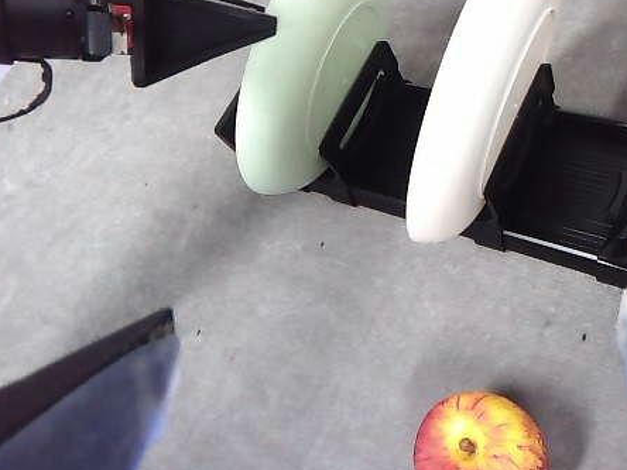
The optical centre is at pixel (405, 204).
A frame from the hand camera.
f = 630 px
Operator: Quick one: the apple relative to the gripper fingertips, in inches, axes x right, y down, z forward?
Robot: [1.6, 4.2, 8.2]
